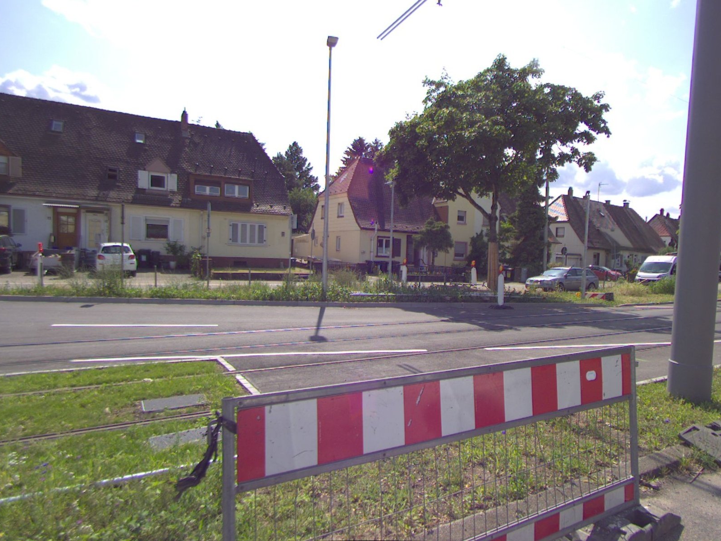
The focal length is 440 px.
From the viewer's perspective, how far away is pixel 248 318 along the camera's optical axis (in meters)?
10.4

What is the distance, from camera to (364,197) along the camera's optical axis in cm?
3474

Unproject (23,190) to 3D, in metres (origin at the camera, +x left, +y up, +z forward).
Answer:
(17.33, 3.96, 23.40)

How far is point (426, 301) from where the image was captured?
52.2 feet

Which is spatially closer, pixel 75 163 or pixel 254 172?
pixel 75 163

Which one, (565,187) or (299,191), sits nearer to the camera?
(565,187)

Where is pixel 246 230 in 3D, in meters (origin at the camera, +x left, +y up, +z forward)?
(7.32, 2.47, 28.85)

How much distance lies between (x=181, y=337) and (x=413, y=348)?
429 cm

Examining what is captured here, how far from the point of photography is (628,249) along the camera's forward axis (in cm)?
5368

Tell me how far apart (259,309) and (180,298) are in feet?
10.6

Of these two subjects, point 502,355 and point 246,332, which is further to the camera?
point 246,332

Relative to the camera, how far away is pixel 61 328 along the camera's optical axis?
846cm

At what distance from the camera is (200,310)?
38.4 feet

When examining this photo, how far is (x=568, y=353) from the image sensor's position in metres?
7.95

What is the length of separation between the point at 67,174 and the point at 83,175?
74cm

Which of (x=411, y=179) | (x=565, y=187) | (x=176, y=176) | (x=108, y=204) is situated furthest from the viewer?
(x=565, y=187)

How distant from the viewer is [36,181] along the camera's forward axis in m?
24.2

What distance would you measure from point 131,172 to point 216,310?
759 inches

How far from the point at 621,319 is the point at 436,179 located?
32.4 feet

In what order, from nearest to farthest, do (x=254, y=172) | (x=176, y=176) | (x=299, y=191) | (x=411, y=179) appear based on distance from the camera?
(x=411, y=179), (x=176, y=176), (x=254, y=172), (x=299, y=191)

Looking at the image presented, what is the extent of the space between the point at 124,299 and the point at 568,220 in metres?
46.8

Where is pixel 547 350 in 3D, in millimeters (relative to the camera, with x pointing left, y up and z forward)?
(-3523, -1442, 8229)

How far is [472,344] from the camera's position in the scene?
857 centimetres
